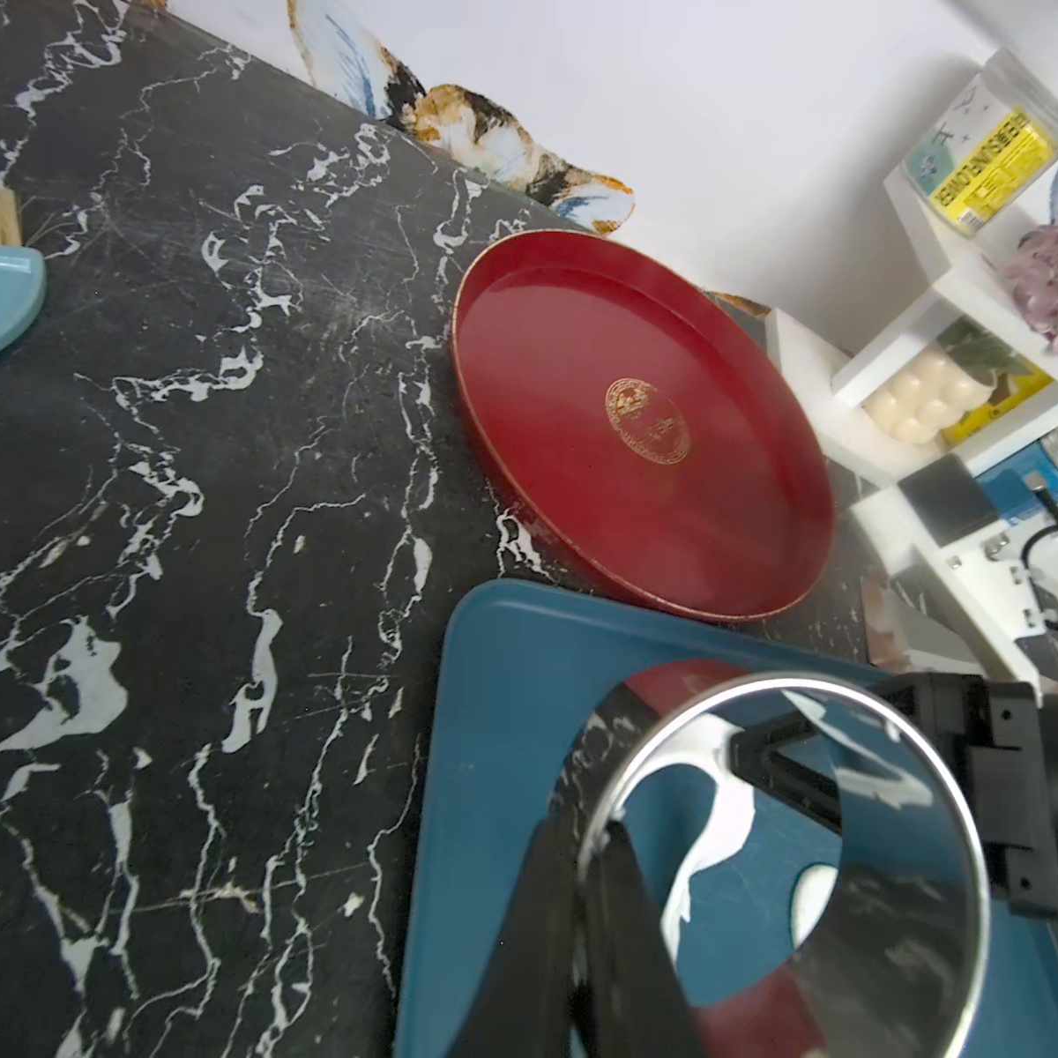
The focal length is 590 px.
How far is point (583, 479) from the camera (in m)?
0.365
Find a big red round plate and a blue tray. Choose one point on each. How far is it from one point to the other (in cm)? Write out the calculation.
Big red round plate: pixel (651, 457), depth: about 40.6 cm
Blue tray: pixel (540, 648), depth: about 29.2 cm
Gap across the image: about 12.0 cm
Depth gap = 40.6 - 29.2 = 11.4 cm
Straight-line distance = sqrt(gap across the image^2 + depth gap^2) = sqrt(12.0^2 + 11.4^2) = 16.6 cm
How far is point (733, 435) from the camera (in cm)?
46.9
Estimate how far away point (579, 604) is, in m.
0.308
